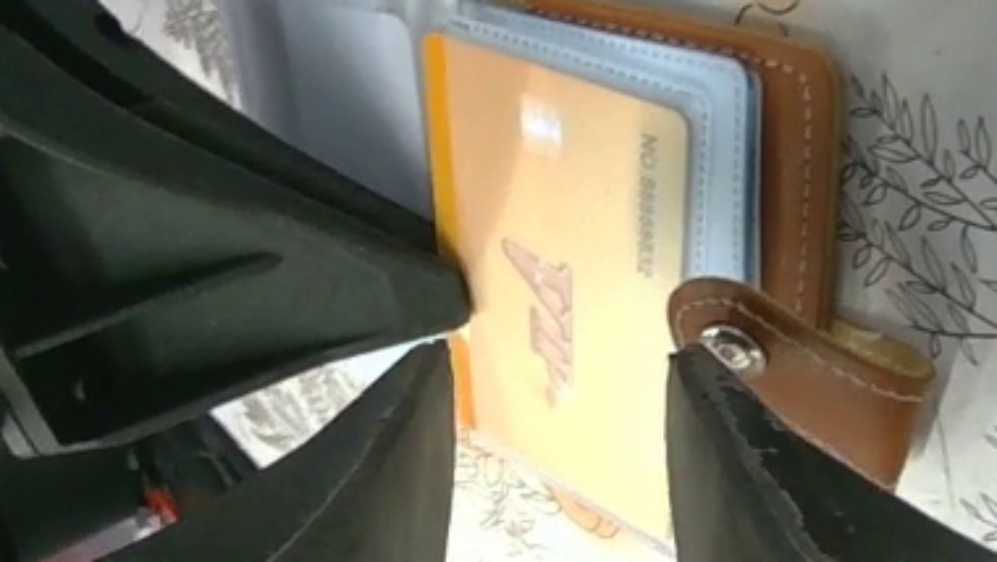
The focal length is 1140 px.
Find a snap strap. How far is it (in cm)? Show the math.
Location: (806, 368)
Edges: (690, 282), (915, 432)
Size in pixels = sqrt((915 - 690)^2 + (432 - 282)^2) = 270 px
True size ≈ 3.8 cm
Distance from the camera = focal length * true size / size in pixels = 1140 * 3.8 / 270 = 16.0 cm
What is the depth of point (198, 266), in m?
0.203
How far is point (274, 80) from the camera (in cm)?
23.1
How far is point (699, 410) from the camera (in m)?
0.120
